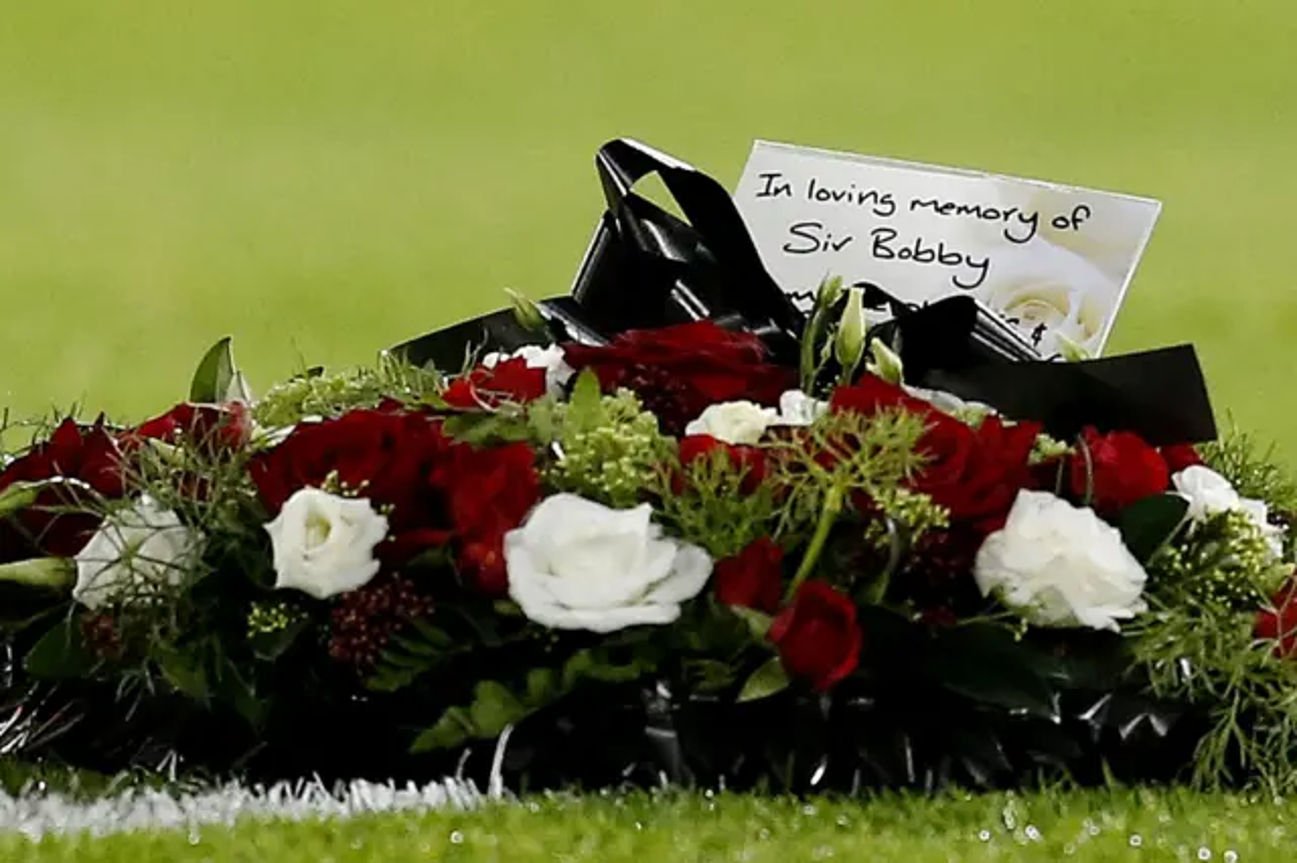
the flower stem at column 819, row 537 width, estimated:
0.4 cm
length (the white card):
14.3 cm
the flower stem at column 819, row 537 depth estimate:
85.4 cm
true length of the red rose at column 685, row 369:
7.0 cm
